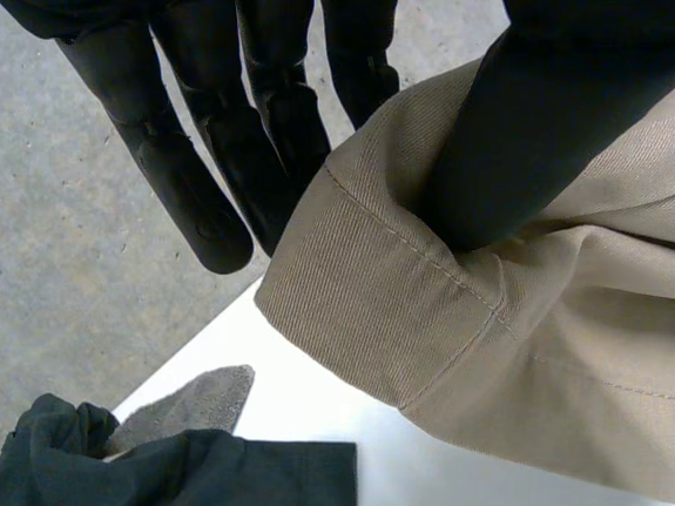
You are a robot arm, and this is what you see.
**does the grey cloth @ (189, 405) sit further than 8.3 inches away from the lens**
Yes.

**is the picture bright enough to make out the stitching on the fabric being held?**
yes, bright enough

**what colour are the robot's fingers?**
the robot's fingers are black.

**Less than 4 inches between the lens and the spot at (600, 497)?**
No.

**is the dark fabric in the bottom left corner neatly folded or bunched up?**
bunched up

